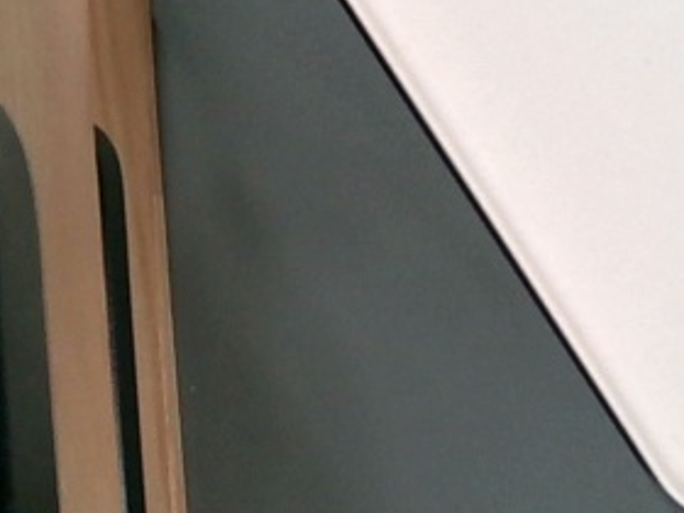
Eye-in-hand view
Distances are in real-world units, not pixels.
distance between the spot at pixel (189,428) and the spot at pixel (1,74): 0.23 metres
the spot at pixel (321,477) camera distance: 0.39 metres
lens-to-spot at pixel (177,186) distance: 0.39 metres
